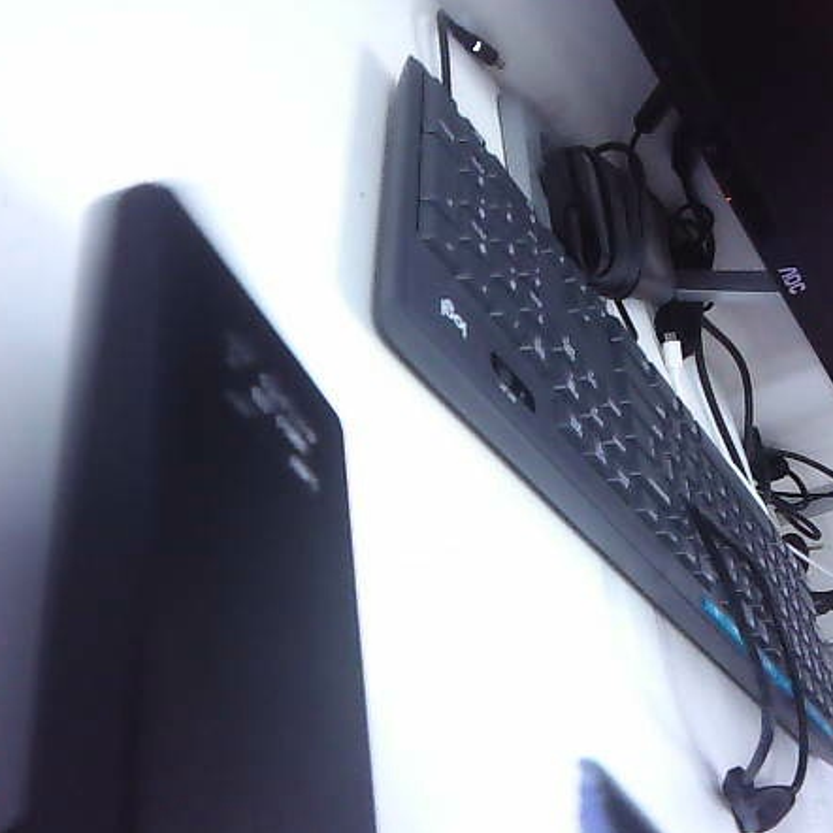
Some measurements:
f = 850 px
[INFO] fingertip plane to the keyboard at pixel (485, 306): 203 mm.
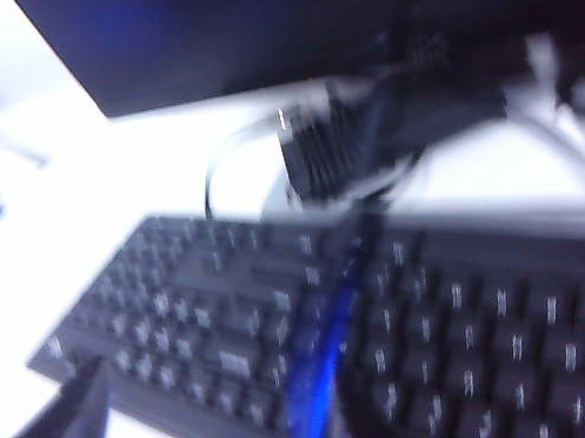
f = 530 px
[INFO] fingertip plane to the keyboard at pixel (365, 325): 114 mm.
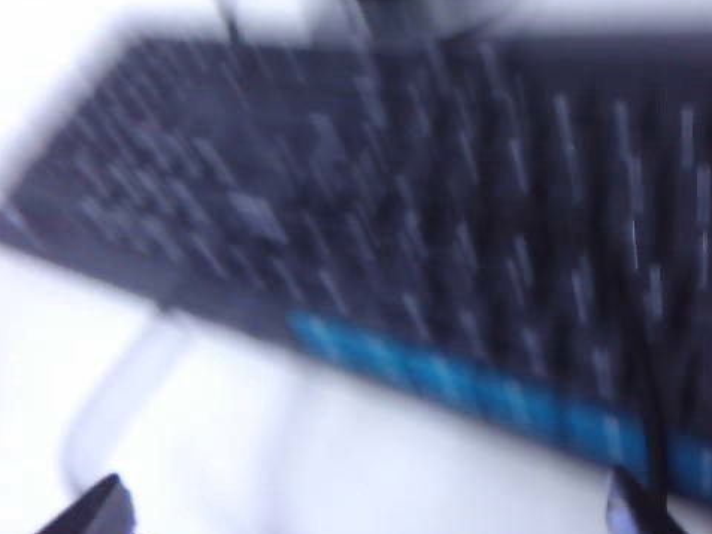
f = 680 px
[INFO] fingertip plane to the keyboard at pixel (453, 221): 124 mm.
